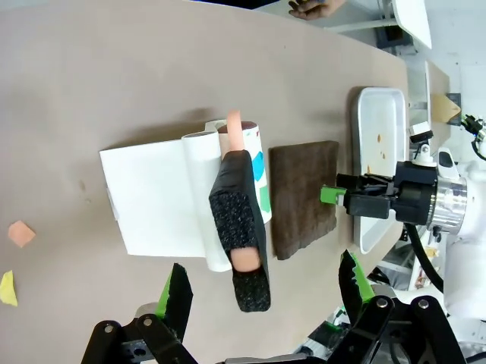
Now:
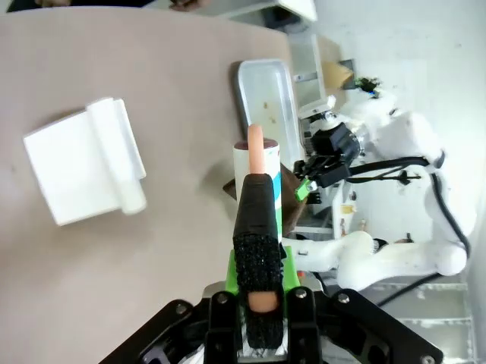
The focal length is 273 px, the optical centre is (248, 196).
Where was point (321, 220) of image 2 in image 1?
[402, 258]
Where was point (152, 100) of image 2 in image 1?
[263, 123]
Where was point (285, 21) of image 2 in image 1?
[396, 42]
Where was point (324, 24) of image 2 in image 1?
[435, 51]
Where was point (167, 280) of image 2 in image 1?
[238, 319]
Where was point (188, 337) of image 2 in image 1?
on the gripper
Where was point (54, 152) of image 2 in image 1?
[136, 177]
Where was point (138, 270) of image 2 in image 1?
[210, 307]
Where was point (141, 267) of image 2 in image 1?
[215, 304]
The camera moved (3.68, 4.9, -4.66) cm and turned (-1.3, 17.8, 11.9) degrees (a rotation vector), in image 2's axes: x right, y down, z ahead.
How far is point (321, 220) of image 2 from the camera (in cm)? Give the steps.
Match in image 1: (402, 258)
Lens distortion: too large to triangulate
Estimated depth ≈ 251.7 cm
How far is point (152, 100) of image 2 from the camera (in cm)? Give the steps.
Match in image 1: (263, 123)
Lens distortion: too large to triangulate
Estimated depth ≈ 36.9 cm
